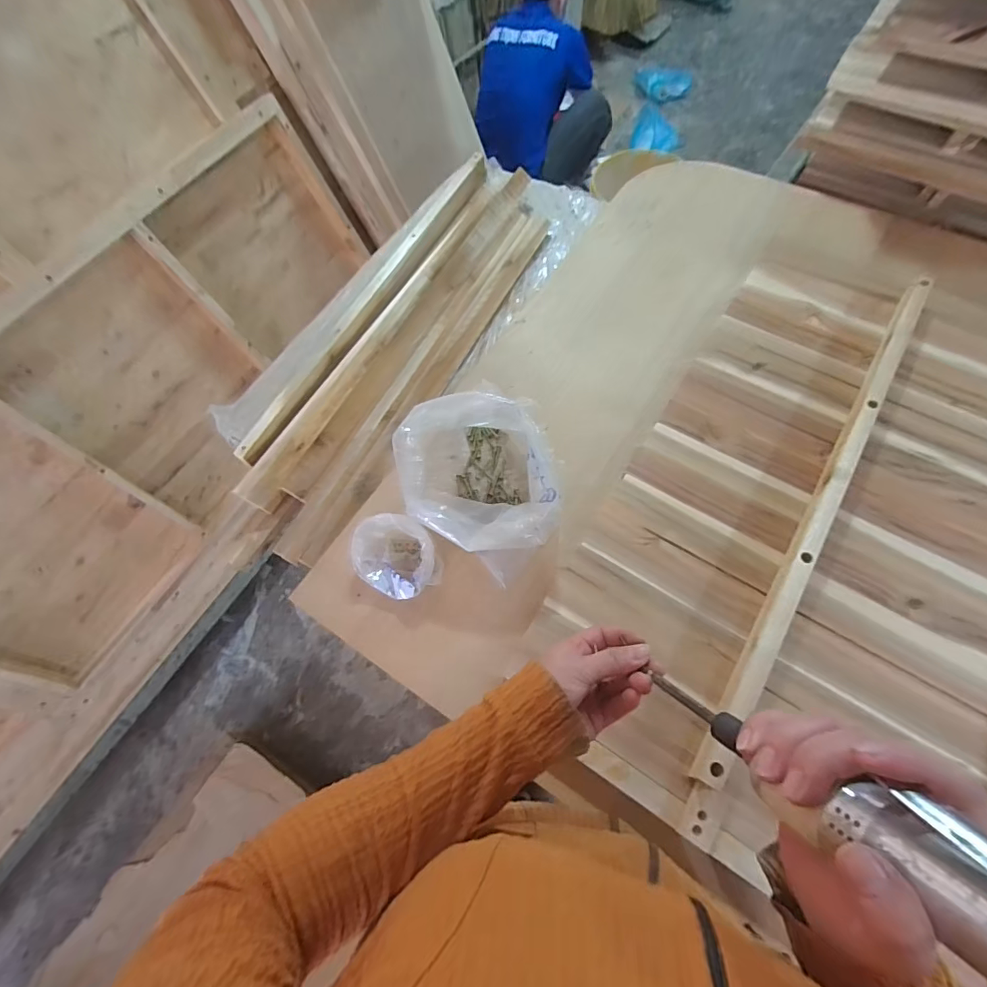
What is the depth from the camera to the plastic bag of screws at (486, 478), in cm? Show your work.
Opposite edges: (406, 416), (554, 532)
Real size parallel to the image plane ≈ 22.9 cm
Apparent size = √((554 − 406)² + (532 − 416)²) = 188 px
Focal length ≈ 490 px
Distance = focal length × real size ÷ apparent size = 490 × 22.9 ÷ 188 = 59.7 cm
